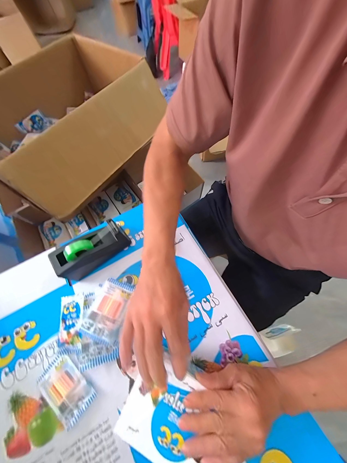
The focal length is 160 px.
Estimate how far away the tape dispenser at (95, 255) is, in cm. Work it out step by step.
Opposite edges: (55, 272), (125, 233)
True size ≈ 17.6 cm
Apparent size = sqrt((125 - 55)^2 + (272 - 233)^2) = 80 px
Depth = focal length * true size / apparent size = 160 * 17.6 / 80 = 35.2 cm
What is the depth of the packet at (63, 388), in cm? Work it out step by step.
Opposite edges: (46, 368), (83, 413)
True size ≈ 10.5 cm
Apparent size = sqrt((83 - 46)^2 + (413 - 368)^2) = 58 px
Depth = focal length * true size / apparent size = 160 * 10.5 / 58 = 29.0 cm
